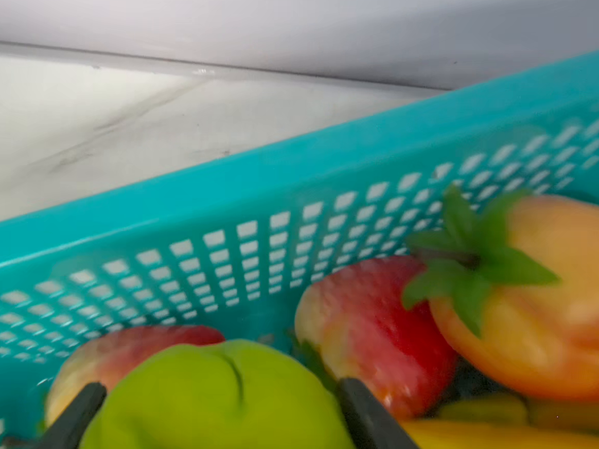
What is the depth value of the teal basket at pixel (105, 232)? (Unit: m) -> 0.080 m
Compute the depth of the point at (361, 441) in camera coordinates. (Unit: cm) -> 8.5 cm
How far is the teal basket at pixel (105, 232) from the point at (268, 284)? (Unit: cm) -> 8.5 cm
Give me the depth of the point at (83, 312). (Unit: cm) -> 11.0 cm
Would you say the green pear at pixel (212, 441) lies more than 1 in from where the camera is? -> Yes
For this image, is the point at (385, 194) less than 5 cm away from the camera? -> No
